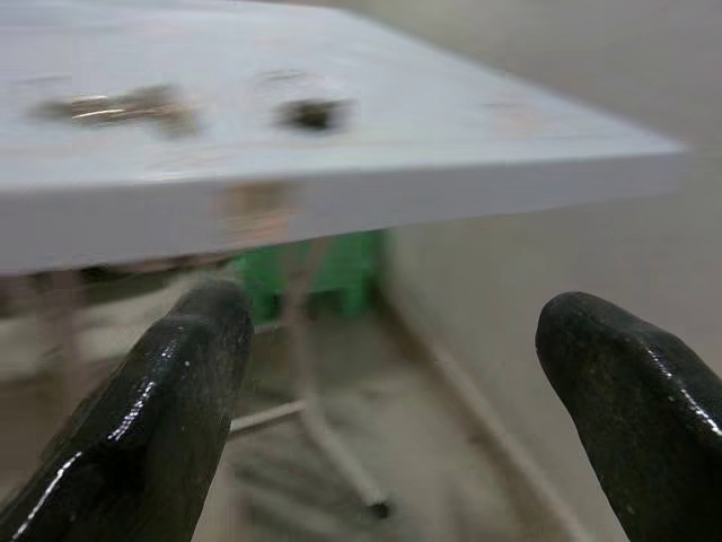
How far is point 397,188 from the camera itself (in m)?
0.275

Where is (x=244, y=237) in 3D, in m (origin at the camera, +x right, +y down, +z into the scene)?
(-0.065, -0.017, 0.243)

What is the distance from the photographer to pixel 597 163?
0.351 m

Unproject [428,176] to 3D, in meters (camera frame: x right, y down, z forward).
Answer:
(0.036, -0.056, 0.282)

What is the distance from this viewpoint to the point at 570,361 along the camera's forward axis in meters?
0.088

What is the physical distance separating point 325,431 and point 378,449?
11.4 centimetres

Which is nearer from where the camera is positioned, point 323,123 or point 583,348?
point 583,348

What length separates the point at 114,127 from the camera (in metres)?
0.257

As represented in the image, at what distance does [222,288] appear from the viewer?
3.81 inches

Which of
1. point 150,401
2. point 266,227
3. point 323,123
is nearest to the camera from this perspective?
point 150,401

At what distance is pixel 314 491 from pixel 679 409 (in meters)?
0.904

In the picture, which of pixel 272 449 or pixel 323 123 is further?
pixel 272 449

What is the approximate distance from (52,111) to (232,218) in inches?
4.92

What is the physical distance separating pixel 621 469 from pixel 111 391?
77mm

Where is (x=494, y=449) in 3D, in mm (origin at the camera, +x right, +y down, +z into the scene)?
(244, 349, 895)

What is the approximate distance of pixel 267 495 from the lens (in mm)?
852

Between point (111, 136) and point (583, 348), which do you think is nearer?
point (583, 348)

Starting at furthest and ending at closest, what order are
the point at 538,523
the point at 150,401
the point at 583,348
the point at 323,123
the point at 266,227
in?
the point at 538,523
the point at 323,123
the point at 266,227
the point at 583,348
the point at 150,401

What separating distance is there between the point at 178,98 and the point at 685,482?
1.075 feet

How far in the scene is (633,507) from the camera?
7.1 centimetres

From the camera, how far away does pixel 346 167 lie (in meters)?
0.258

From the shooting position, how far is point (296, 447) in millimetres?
926

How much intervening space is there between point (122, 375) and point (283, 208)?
0.188 metres
